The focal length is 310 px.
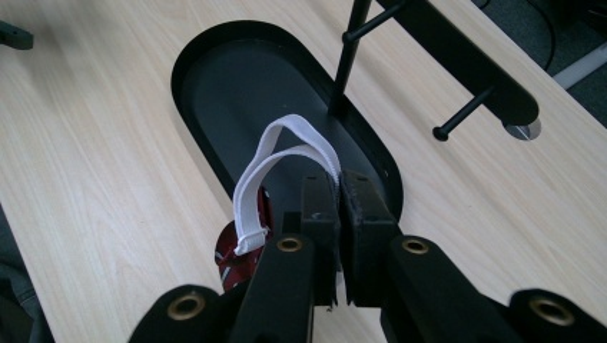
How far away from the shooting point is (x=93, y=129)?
33.1cm

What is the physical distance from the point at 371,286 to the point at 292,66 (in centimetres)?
32.9

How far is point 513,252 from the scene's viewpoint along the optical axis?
31.1cm

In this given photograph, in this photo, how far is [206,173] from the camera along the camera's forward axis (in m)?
0.321

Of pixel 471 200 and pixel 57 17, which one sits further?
pixel 57 17

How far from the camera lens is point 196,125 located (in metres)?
0.338

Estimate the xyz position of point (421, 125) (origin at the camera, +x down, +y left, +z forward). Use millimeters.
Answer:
(-54, -136, 354)

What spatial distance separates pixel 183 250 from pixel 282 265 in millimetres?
260

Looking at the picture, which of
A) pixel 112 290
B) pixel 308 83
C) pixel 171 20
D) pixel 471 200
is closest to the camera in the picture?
pixel 112 290

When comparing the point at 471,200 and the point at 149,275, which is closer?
the point at 149,275

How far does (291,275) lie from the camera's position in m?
0.062

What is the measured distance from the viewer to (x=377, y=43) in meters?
0.388

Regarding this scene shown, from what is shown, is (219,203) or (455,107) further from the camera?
(455,107)

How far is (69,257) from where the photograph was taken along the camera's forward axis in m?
0.287

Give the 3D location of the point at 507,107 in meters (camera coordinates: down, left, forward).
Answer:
(-0.033, -0.105, 0.158)

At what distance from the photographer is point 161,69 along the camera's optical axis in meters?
0.360

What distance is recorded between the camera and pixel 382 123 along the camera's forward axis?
35.1cm

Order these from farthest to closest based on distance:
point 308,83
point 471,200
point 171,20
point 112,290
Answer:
point 171,20
point 308,83
point 471,200
point 112,290

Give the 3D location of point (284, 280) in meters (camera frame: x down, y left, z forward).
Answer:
(0.021, 0.003, 0.060)

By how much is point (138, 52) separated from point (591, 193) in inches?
21.19

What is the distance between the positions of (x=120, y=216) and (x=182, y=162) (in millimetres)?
78

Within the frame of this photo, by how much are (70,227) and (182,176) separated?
113mm

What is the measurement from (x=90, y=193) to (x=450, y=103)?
403 millimetres
